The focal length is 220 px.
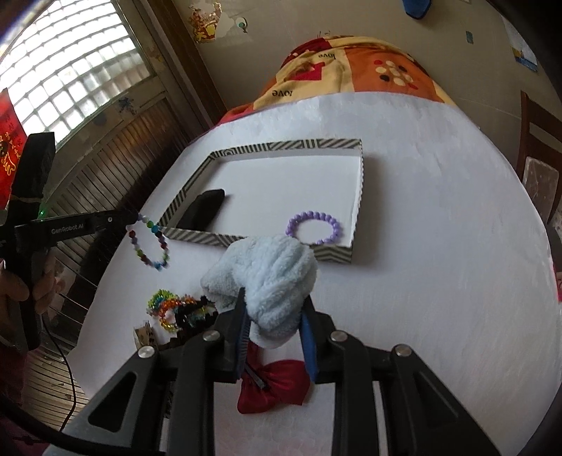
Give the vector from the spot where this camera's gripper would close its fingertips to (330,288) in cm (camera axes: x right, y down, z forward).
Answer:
(6.4, 1.8, 9.9)

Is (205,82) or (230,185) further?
(205,82)

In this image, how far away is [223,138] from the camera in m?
0.496

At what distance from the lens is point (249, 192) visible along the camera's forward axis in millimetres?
374

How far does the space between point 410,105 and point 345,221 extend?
1.091 feet

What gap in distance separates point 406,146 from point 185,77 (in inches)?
31.25

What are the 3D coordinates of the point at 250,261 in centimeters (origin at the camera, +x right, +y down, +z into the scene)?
(-1.2, 1.2, 11.9)

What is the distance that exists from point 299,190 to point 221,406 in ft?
1.055

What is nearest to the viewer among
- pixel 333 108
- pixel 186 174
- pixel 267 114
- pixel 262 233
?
pixel 262 233

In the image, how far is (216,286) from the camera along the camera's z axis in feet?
0.394

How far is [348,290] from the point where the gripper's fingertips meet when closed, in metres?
0.125

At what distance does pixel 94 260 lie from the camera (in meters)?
0.444

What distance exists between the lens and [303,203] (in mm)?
317

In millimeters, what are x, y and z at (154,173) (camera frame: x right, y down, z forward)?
(-389, -221, 616)

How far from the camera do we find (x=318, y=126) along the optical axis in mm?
388

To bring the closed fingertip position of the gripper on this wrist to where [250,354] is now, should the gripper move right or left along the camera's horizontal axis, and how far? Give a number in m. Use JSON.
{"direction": "left", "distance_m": 0.022}

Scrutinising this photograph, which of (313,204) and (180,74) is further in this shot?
(180,74)

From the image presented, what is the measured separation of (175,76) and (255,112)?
45.8 centimetres

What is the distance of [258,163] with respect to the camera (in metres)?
0.422

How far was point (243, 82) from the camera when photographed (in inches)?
27.36

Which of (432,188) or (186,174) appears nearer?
(432,188)

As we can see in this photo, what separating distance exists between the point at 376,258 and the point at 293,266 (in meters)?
0.168

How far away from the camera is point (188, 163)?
0.529 meters

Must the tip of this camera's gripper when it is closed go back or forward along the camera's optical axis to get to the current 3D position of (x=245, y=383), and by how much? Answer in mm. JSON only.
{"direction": "forward", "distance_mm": 51}

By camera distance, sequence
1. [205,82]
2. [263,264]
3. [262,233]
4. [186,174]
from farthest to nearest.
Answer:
[205,82]
[186,174]
[262,233]
[263,264]

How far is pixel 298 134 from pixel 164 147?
1.635 feet

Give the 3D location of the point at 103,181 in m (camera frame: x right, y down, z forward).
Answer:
(-0.470, -0.163, 0.451)
